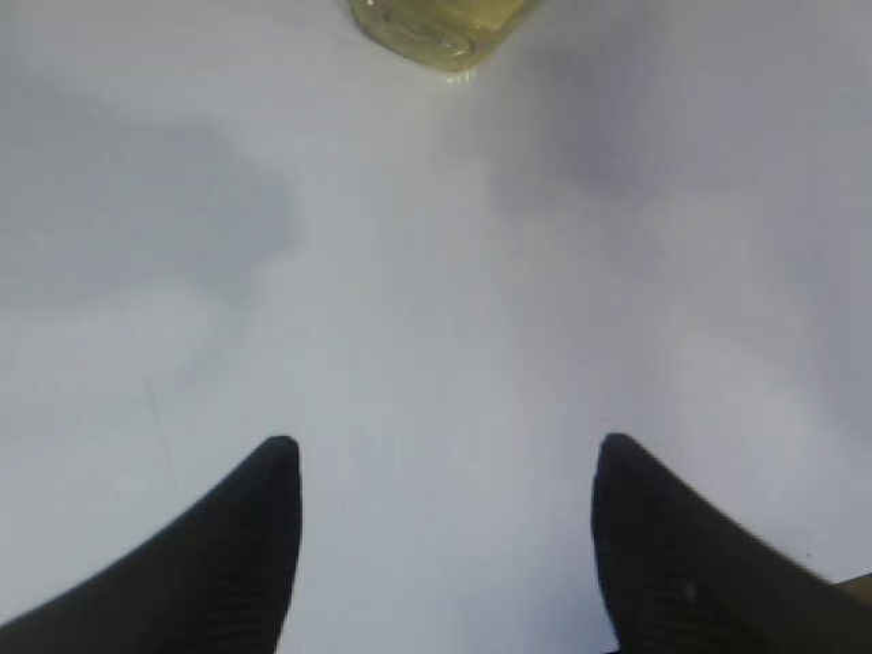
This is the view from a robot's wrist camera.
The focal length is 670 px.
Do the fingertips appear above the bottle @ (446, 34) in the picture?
No.
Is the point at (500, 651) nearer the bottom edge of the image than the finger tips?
Yes.
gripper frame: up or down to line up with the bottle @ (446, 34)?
Up.
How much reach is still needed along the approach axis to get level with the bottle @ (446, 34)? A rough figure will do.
17 centimeters forward.
